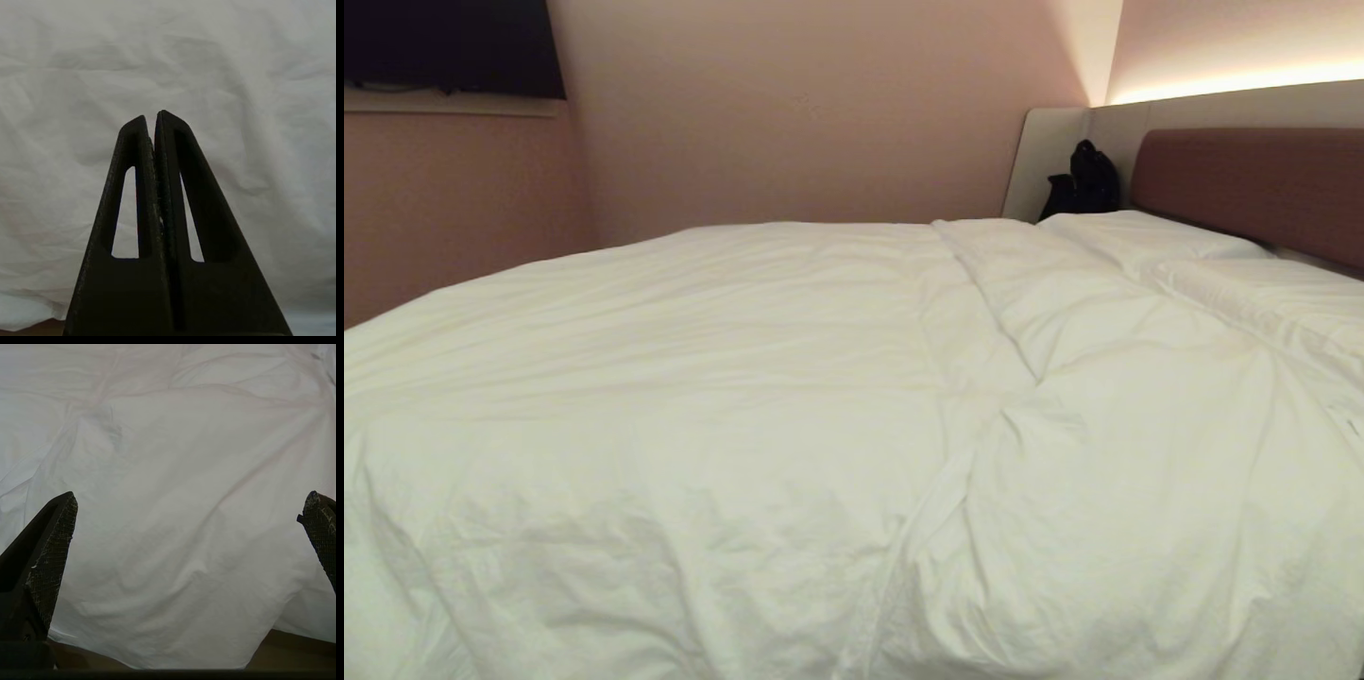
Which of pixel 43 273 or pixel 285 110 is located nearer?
pixel 285 110

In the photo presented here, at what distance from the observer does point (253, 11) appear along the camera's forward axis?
1.401ft

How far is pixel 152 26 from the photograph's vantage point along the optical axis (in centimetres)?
41.8

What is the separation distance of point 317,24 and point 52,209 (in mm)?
311

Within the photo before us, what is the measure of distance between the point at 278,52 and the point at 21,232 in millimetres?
313

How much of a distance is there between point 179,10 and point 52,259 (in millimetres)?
285

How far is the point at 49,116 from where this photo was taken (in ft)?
1.358

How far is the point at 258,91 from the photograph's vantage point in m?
0.410

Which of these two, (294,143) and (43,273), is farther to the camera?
(43,273)

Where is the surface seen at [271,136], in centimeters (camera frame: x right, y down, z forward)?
(9.3, -3.0, 40.5)

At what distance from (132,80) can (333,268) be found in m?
0.273

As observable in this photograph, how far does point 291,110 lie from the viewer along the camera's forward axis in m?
0.400

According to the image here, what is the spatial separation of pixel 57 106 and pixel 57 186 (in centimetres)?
8.0

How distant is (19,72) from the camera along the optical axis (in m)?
0.409

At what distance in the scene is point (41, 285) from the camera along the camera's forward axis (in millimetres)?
449

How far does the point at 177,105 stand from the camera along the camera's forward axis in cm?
41.0

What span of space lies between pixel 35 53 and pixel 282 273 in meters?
0.335

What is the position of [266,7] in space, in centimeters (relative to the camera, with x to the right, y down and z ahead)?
(9.6, -15.9, 42.8)

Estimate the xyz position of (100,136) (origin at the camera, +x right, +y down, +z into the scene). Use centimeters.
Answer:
(-6.6, -3.1, 41.1)

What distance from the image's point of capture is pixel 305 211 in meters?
0.425
